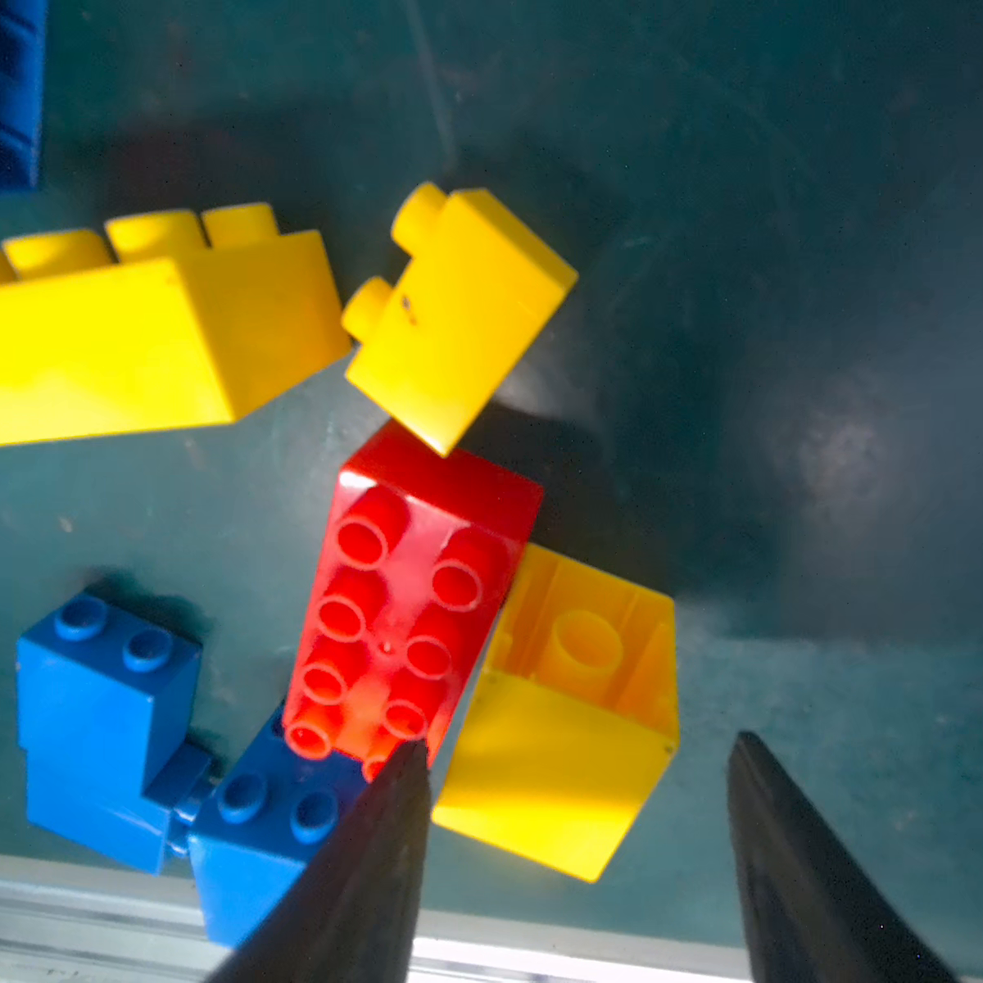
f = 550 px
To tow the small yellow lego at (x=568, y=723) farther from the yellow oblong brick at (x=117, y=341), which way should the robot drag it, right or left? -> right
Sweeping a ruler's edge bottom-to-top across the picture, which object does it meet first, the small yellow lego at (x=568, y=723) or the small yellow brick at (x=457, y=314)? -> the small yellow lego
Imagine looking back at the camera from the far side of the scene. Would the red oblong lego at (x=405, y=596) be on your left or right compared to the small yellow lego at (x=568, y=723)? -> right
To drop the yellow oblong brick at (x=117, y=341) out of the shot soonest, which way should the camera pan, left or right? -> right
